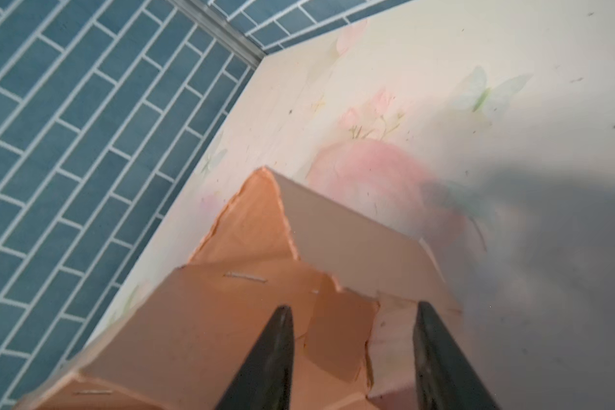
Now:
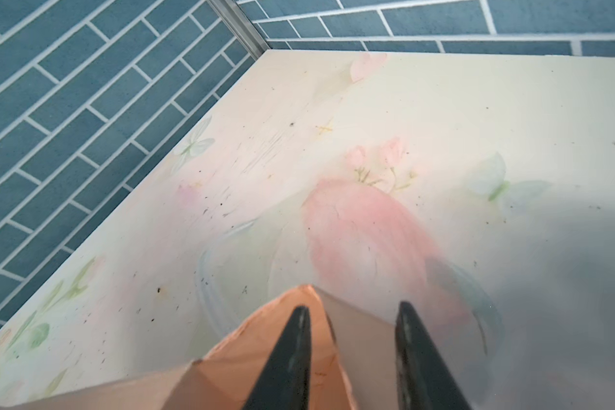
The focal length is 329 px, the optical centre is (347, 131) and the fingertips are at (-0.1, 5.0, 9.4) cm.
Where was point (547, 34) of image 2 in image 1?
out of view
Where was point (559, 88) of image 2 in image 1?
out of view
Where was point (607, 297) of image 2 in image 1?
[598, 158]
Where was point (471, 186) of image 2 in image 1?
[456, 104]
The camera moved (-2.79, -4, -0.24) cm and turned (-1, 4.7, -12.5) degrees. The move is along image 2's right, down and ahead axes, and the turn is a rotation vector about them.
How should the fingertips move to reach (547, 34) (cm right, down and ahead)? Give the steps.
Same point in image 1: out of view, so can't triangulate
Depth by eye ≈ 25.6 cm
Right of the camera ≈ 15.5 cm
Down from the camera ≈ -7.2 cm
Offset = (right, down, depth) − fingertips = (15.5, -7.2, 25.6) − (-0.1, 5.0, 9.4) = (15.6, -12.2, 16.2) cm
Would closing now pinch that exact spot? no
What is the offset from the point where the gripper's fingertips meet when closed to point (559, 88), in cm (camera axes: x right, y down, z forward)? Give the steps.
Same point in image 1: out of view, so can't triangulate
Depth by eye ≈ 22.9 cm
Right of the camera = (x − centre x) × depth / focal length = (559 − 347) × 22.9 / 329 = 14.8 cm
Down from the camera = (y − centre y) × depth / focal length = (88 − 131) × 22.9 / 329 = -3.0 cm
Offset = (right, down, depth) − fingertips = (14.8, -3.0, 22.9) − (-0.1, 5.0, 9.4) = (14.9, -8.0, 13.5) cm
Would closing now pinch that exact spot? no
